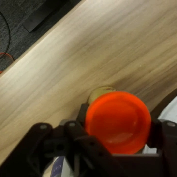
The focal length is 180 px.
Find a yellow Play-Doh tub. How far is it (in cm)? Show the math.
Location: (115, 115)
Endpoints: (86, 111), (149, 134)
Span in the image = sqrt((149 - 86)^2 + (134 - 111)^2) = 67 px
Physical span ≈ 4.9 cm
Depth = focal length * physical span / span in the image = 180 * 4.9 / 67 = 13.2 cm
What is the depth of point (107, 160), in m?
0.082
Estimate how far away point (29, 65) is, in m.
0.181
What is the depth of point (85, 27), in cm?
17.1
